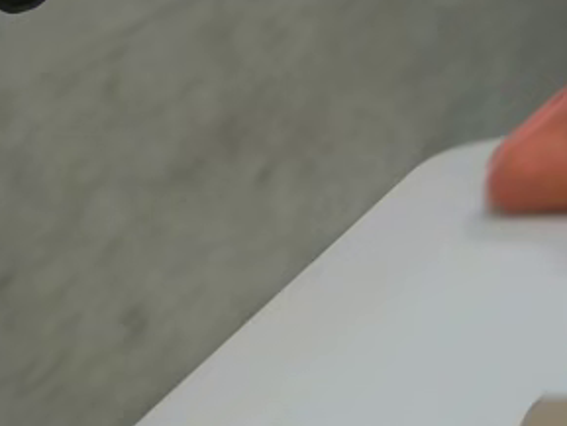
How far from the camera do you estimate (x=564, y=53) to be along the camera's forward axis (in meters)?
1.176

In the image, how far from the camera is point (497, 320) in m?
0.522

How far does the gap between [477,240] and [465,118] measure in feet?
1.302

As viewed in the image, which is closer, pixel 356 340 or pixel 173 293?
pixel 356 340

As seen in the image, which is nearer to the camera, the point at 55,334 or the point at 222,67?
the point at 55,334

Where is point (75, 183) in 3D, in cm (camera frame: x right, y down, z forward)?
(-18.0, -2.6, 67.6)

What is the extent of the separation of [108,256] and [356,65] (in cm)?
38.0

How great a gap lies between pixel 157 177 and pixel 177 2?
177 millimetres

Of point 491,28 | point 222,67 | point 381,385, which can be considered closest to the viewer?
point 381,385

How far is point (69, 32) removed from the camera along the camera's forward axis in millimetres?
684

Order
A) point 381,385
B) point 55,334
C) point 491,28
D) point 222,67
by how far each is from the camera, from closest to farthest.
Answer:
point 381,385 → point 55,334 → point 222,67 → point 491,28

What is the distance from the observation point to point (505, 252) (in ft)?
1.988

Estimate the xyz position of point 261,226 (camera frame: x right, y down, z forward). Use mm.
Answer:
(-22, 13, 794)

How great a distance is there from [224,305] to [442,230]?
0.727 feet

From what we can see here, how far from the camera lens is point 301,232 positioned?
0.824m

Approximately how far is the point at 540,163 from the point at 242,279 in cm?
31.3

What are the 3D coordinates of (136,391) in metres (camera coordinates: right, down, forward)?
(-0.129, 0.157, 0.694)

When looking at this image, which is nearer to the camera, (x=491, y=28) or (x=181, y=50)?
(x=181, y=50)

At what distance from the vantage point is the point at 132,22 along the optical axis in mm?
722

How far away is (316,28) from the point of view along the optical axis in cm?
86.4

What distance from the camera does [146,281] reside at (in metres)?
0.710

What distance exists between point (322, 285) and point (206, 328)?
118mm

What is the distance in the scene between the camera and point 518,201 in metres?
0.631
